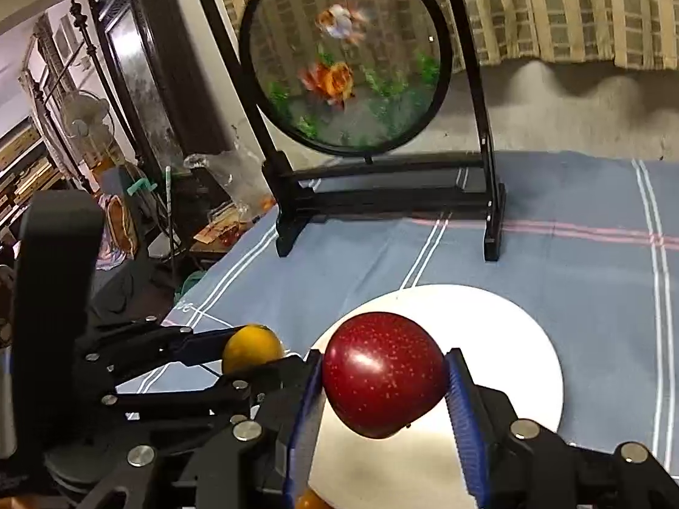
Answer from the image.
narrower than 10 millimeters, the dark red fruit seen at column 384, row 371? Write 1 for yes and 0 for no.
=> 0
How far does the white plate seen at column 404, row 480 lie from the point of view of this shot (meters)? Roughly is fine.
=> about 0.28 meters
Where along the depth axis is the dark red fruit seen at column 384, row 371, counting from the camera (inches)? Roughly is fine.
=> about 4 inches
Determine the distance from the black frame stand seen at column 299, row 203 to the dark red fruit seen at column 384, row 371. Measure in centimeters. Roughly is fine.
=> about 56 centimeters
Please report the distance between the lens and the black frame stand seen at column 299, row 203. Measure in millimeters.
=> about 625 millimeters
